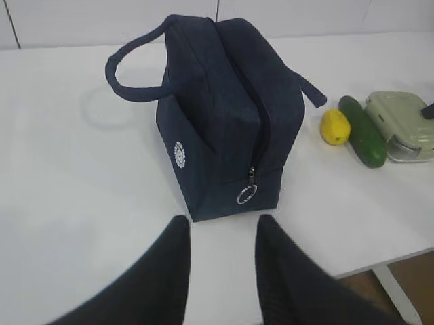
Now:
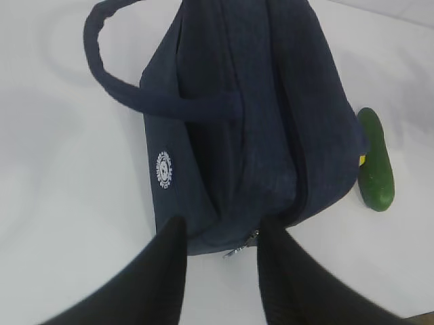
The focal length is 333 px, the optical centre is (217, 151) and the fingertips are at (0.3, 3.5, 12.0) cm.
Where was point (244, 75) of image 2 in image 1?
[202, 56]
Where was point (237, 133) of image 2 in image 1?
[205, 84]
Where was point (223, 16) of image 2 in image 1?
[184, 33]
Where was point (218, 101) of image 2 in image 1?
[188, 70]
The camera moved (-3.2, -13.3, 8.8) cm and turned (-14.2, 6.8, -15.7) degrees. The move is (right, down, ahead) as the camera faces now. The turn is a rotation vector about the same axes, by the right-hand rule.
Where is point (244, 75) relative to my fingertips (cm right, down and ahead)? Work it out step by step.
In image 1: (202, 56)
Lens distortion: small
Corrected for the turn = (202, 56) rotated by (14.2, -6.8, 15.7) degrees = (200, -49)
Parallax in y = -49 − 75 = -124 px
Pixels from centre = -49 − 151 = -200 px
Depth = (focal length × move down − pixels from centre × move ahead) ÷ parallax = (333 × (-13.3) − (-200) × 8.8) ÷ (-124) = (-4428.9 − (-1760)) ÷ (-124) = -2668.9 ÷ (-124) = 21.5 cm
Right of the camera = (x − centre x) × depth ÷ focal length = (244 − 217) × 21.5 ÷ 333 = 1.7 cm
Down from the camera = (y − centre y) × depth ÷ focal length = (75 − 151) × 21.5 ÷ 333 = -4.9 cm
From the fingertips = (right, down, depth) − fingertips = (1.7, -4.9, 21.5) − (0.3, 3.5, 12.0) = (1.4, -8.4, 9.5) cm
Is that point where the fingertips would close? no
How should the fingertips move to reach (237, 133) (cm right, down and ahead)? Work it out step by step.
In image 1: (205, 84)
Lens distortion: small
Corrected for the turn = (205, 84) rotated by (14.2, -6.8, 15.7) degrees = (195, -15)
Parallax in y = -15 − 133 = -148 px
Pixels from centre = -15 − 151 = -166 px
Depth = (focal length × move down − pixels from centre × move ahead) ÷ parallax = (333 × (-13.3) − (-166) × 8.8) ÷ (-148) = (-4428.9 − (-1460.8)) ÷ (-148) = -2968.1 ÷ (-148) = 20.1 cm
Right of the camera = (x − centre x) × depth ÷ focal length = (237 − 217) × 20.1 ÷ 333 = 1.2 cm
Down from the camera = (y − centre y) × depth ÷ focal length = (133 − 151) × 20.1 ÷ 333 = -1.1 cm
From the fingertips = (right, down, depth) − fingertips = (1.2, -1.1, 20.1) − (0.3, 3.5, 12.0) = (0.9, -4.6, 8.1) cm
Is that point where the fingertips would close? no
